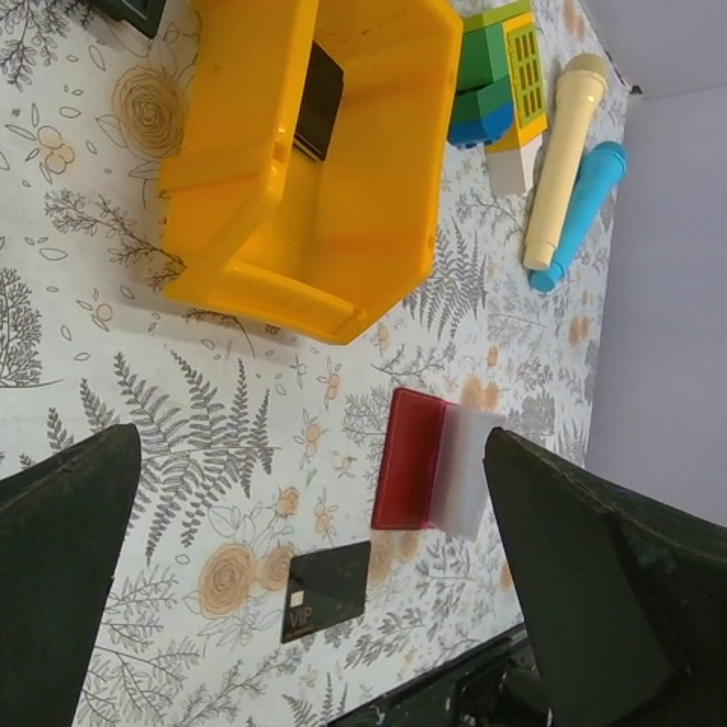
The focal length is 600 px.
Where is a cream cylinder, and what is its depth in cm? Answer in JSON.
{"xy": [580, 87], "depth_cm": 59.4}
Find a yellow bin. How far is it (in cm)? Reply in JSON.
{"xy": [297, 243], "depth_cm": 34.1}
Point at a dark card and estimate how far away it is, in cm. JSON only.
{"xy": [327, 579], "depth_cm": 38.9}
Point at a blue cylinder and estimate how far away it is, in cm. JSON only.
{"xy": [605, 165], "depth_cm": 66.5}
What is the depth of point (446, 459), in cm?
46.8
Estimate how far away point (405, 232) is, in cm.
30.8
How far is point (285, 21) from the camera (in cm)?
22.5
